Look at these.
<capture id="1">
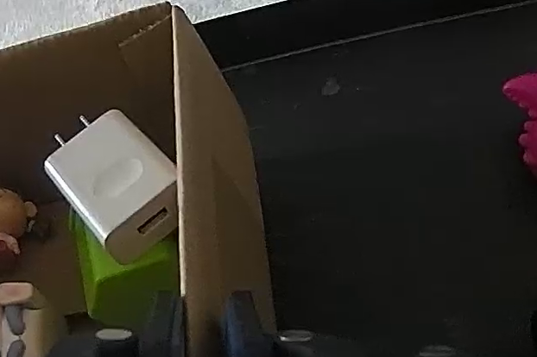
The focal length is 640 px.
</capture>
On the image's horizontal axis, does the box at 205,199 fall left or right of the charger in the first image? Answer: Right
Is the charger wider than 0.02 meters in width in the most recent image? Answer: Yep
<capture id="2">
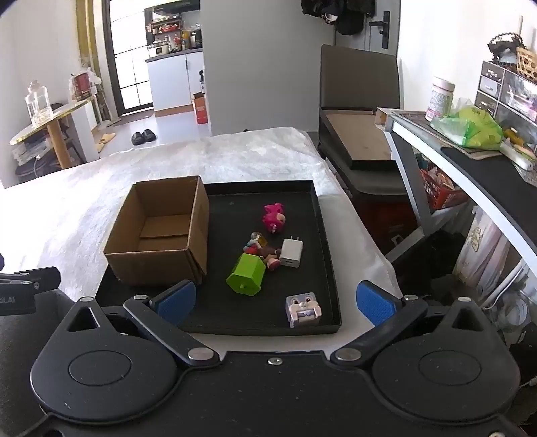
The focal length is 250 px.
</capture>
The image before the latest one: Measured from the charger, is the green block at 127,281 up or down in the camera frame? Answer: Down
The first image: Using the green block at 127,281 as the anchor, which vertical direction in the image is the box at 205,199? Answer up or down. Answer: Up
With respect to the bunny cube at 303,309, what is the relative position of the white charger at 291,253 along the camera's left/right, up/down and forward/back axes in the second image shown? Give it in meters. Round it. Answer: 0.01 meters left / 0.07 meters up / 0.10 meters forward
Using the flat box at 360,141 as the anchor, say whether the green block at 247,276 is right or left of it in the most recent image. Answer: Left
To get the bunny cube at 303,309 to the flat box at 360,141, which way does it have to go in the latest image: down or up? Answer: Up
